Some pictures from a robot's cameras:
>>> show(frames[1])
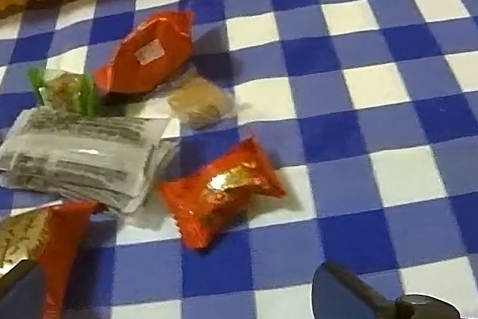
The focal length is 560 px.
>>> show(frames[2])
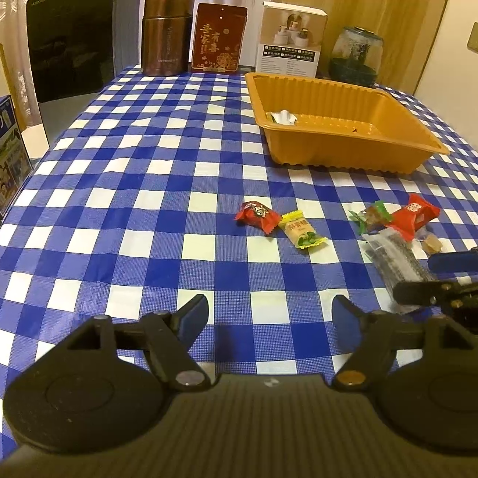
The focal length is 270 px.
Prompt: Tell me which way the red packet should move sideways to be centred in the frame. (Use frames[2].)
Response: Left.

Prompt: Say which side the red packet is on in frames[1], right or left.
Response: Left.

